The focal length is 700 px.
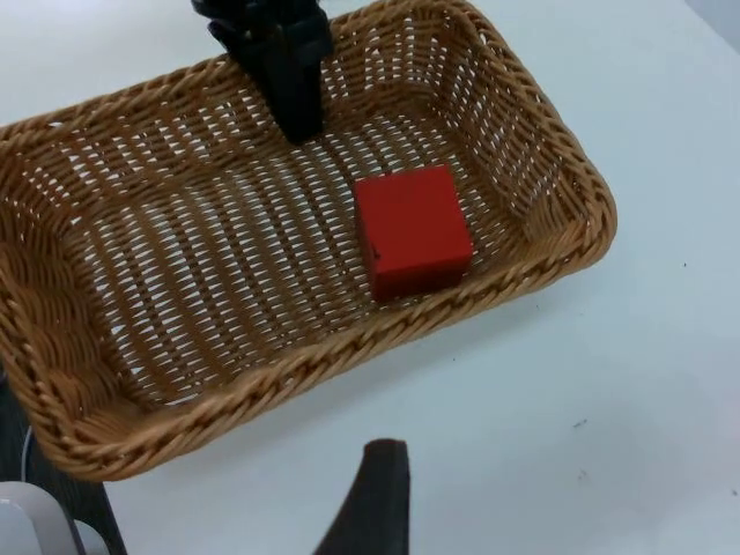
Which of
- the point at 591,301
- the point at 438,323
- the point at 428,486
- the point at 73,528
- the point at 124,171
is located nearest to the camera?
the point at 438,323

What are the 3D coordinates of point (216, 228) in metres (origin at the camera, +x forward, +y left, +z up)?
(0.533, 0.115, 0.052)

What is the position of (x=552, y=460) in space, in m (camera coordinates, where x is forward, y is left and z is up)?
(0.490, -0.127, -0.113)

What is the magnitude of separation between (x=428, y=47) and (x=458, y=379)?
0.831 feet

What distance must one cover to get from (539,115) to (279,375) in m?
0.255

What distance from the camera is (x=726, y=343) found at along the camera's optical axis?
546mm

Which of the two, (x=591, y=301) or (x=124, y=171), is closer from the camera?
(x=124, y=171)

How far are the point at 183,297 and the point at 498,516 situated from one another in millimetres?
264

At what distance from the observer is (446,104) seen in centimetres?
56.5

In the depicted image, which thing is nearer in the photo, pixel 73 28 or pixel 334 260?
pixel 334 260

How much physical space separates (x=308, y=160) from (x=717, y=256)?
1.133 feet

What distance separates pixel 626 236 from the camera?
1.929ft

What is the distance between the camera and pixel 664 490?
0.486m

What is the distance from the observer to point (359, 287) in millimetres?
517

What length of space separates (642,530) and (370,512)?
0.441 meters

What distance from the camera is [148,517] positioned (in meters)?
0.449

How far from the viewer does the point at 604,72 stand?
679 millimetres

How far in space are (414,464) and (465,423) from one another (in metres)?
0.048

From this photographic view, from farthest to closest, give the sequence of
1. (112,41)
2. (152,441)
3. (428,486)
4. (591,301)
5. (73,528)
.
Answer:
(73,528), (112,41), (591,301), (428,486), (152,441)

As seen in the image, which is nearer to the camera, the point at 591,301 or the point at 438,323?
the point at 438,323

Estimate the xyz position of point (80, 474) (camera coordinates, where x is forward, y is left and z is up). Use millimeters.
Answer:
(338, 137, -84)

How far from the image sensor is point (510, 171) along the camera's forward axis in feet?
1.691

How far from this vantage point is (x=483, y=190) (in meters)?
0.546
